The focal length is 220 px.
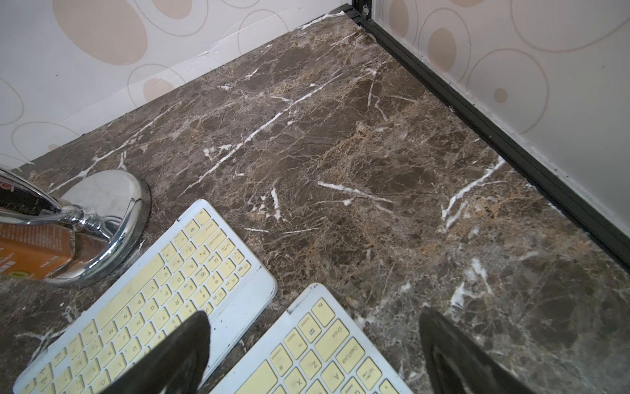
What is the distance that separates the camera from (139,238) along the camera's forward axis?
0.884ft

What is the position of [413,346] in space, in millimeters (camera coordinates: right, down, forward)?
(79, 112, 175)

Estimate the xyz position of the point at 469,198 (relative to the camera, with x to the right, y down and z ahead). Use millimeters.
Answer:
(153, 2, 215)

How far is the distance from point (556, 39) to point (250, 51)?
1.352 feet

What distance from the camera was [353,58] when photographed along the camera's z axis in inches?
13.29

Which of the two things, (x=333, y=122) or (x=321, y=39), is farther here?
(x=321, y=39)

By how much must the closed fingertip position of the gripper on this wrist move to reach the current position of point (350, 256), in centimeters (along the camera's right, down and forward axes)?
(3.5, 0.4, 11.8)

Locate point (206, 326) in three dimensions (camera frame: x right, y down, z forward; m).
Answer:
(-0.045, 0.052, 0.093)

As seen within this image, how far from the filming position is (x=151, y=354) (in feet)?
0.221

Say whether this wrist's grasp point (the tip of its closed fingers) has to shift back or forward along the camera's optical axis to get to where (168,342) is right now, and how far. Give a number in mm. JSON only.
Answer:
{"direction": "back", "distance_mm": 23}

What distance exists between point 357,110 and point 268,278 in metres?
0.221

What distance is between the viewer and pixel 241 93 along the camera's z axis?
0.356m

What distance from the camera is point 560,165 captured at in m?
0.251

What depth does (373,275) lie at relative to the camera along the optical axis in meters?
0.202

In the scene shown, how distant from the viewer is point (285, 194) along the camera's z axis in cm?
25.8

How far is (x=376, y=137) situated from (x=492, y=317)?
7.58 inches

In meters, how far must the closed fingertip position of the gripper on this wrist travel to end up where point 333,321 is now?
0.108

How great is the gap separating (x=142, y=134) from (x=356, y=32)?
15.20 inches

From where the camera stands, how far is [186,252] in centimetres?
24.4

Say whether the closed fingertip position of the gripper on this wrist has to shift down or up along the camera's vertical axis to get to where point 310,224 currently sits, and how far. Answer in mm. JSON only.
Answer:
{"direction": "up", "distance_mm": 22}

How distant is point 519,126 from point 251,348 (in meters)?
0.384

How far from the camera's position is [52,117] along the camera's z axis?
0.393 m

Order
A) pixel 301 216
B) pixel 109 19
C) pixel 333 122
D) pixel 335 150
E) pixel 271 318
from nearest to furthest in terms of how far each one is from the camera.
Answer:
pixel 271 318, pixel 301 216, pixel 335 150, pixel 333 122, pixel 109 19

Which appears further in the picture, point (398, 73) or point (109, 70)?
point (109, 70)

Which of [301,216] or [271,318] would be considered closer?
[271,318]

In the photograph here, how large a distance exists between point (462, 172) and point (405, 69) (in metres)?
0.165

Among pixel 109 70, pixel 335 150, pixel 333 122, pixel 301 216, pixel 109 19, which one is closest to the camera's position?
pixel 301 216
